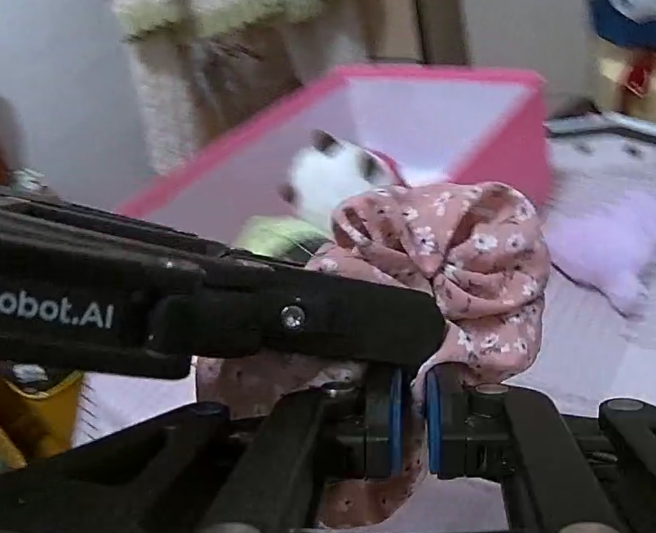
<question>How far from the camera would you say the point at (352,151) is?
Options: 169.9 cm | 41.9 cm | 342.2 cm | 84.4 cm</question>
<answer>41.9 cm</answer>
<question>The point at (278,222) is how far from the camera?
Options: 88.3 cm | 184.4 cm | 42.3 cm | 20.2 cm</question>
<answer>42.3 cm</answer>
<question>How far away does the point at (250,244) sit from the point where this was shot?
Options: 41.7 cm | 4.6 cm | 20.0 cm | 9.6 cm</question>
<answer>41.7 cm</answer>
<question>what is distance of the point at (636,469) to the camera
Options: 7.2 cm | 3.7 cm</question>
<answer>7.2 cm</answer>
<question>Is the point at (185,6) more remote from the camera than the point at (432,12)?
Options: No | Yes</question>
<answer>No</answer>
<question>how far is it the point at (250,244) to the point at (432,12)
Options: 227.2 cm | 56.1 cm | 112.9 cm</question>
<answer>112.9 cm</answer>
<question>What's the distance from my viewpoint to the point at (15,446)?
Options: 198.3 cm | 119.7 cm</question>
<answer>119.7 cm</answer>
